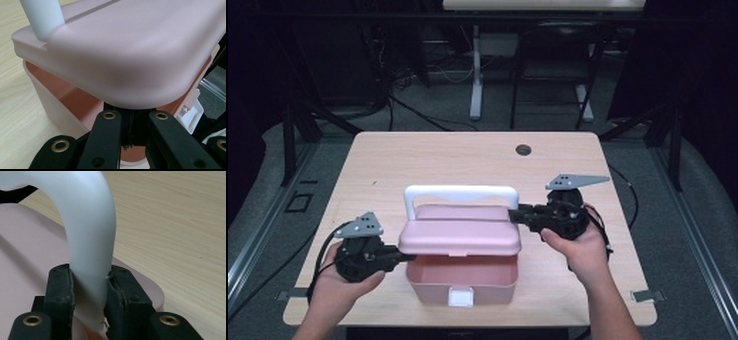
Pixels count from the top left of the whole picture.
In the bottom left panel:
For this photo, is point [64, 182] or point [189, 227] closer to the camera?

The closer one is point [64, 182].

For this photo, is point [132, 182] or point [96, 295] closer to the camera?

The closer one is point [96, 295].

For this photo, is point [152, 201] or the white arched plastic handle at [77, 221] closer to the camera?

The closer one is the white arched plastic handle at [77, 221].

For this photo, is point [17, 253] or point [68, 208] closer to the camera?

The closer one is point [68, 208].

From point [68, 208], how far is point [132, 182]?

About 48.9 cm.

Give me the direct distance from point [64, 182] to the white arched plastic handle at [77, 221].

approx 1.4 cm

dist point [17, 253] to point [152, 201]?

My estimate is 36.7 cm.

Please determine how far apart point [189, 227] and point [96, 295] are.

roughly 35.7 cm

